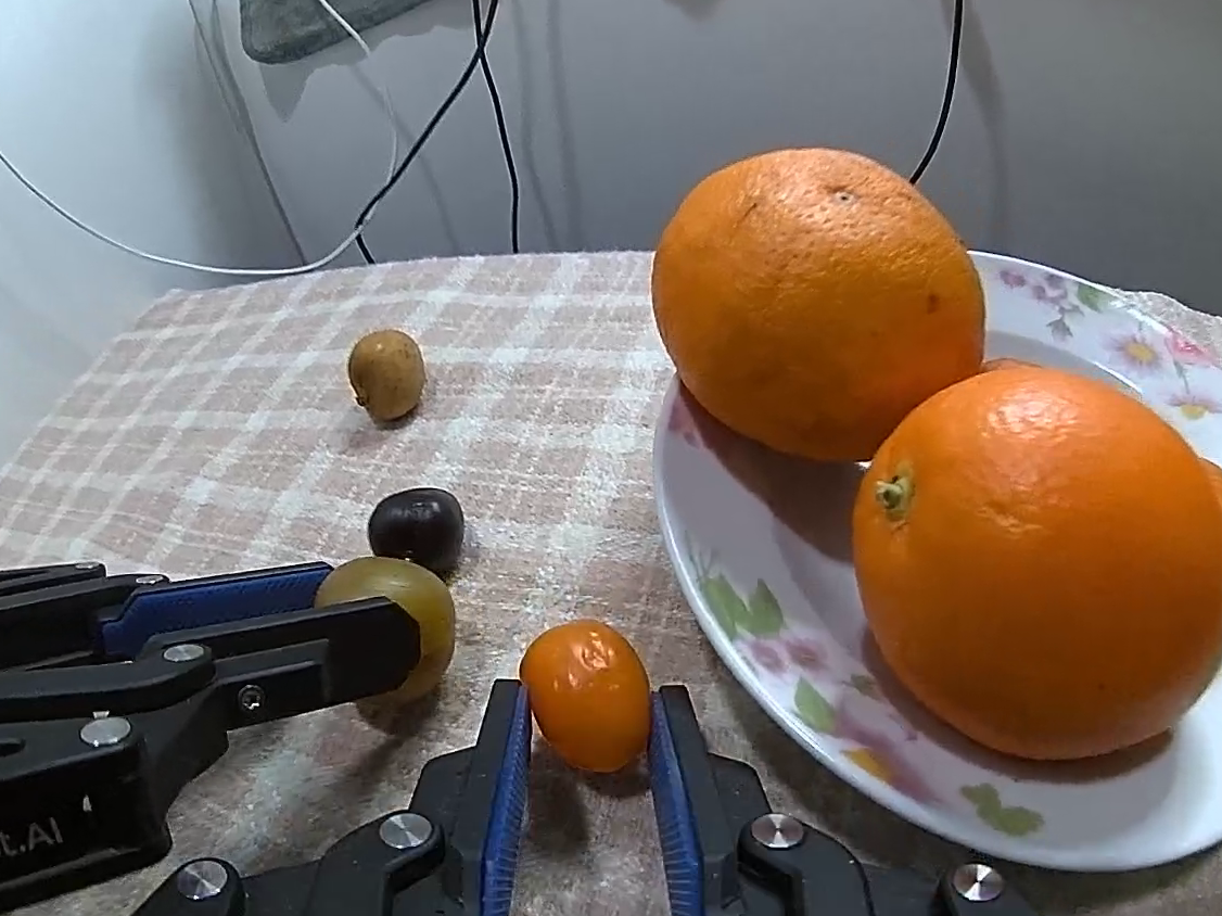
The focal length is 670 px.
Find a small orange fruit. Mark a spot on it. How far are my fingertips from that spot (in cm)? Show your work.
Where the fingertips would meet: at (587, 720), depth ≈ 12.9 cm
Small orange fruit: at (585, 681), depth ≈ 11.5 cm
Forward = object depth - fingertip depth = 11.5 - 12.9 = -1.4 cm
Right of the fingertips ≈ 0.0 cm
Down from the fingertips ≈ -1.1 cm
Total distance = √(forward² + right² + down²) = √((-1.4)² + 0.0² + (-1.1)²) = 1.8 cm
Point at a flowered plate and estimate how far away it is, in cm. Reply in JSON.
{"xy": [1066, 827], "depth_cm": 7.6}
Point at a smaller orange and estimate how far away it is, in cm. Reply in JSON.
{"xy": [1049, 561], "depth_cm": 6.9}
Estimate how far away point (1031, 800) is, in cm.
8.3
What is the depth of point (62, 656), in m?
0.112
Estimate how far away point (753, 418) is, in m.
0.125
